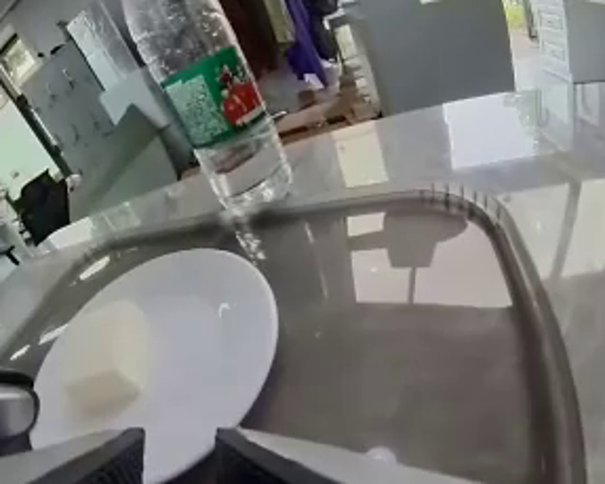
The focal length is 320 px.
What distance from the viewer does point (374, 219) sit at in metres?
0.20

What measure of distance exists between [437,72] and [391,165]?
1343mm

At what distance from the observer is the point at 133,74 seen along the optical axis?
2.03m

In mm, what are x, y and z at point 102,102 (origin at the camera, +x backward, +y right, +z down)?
(-2170, -1559, -1233)

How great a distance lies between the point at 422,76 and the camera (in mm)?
1329

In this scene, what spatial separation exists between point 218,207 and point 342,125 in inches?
70.62

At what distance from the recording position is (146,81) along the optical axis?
2.06m

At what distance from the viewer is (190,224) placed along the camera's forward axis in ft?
0.87

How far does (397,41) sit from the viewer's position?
1.25 meters

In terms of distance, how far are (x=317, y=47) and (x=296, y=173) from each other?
7.493 feet

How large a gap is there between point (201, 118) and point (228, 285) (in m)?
0.12

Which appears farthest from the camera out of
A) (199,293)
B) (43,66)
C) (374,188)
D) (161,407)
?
(43,66)

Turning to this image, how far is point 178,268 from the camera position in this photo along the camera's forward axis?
0.591ft

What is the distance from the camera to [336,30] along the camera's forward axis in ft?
7.25

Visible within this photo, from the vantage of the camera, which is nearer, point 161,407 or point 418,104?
point 161,407

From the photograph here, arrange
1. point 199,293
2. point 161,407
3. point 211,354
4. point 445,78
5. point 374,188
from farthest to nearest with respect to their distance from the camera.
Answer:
point 445,78, point 374,188, point 199,293, point 211,354, point 161,407

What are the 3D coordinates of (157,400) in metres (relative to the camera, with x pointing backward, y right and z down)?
(-0.126, -0.063, 0.076)

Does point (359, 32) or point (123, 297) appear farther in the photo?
point (359, 32)

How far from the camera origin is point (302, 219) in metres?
0.22

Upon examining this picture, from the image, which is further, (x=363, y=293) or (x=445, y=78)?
(x=445, y=78)

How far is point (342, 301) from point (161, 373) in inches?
3.78

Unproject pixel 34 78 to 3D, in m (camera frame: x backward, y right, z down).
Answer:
(-2.034, -2.270, -1.616)

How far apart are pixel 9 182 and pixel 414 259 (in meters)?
5.05
